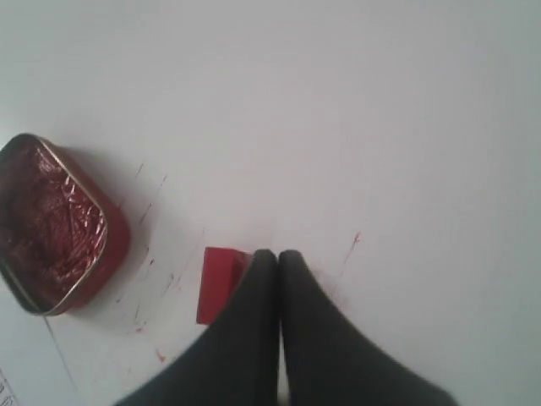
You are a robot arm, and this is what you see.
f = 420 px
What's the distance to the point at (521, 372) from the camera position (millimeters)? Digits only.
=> 192
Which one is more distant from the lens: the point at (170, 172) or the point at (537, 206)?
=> point at (170, 172)
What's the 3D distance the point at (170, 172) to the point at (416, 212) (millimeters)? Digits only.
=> 160
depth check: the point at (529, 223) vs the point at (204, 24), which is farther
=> point at (204, 24)
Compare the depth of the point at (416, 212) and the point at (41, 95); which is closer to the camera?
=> point at (416, 212)
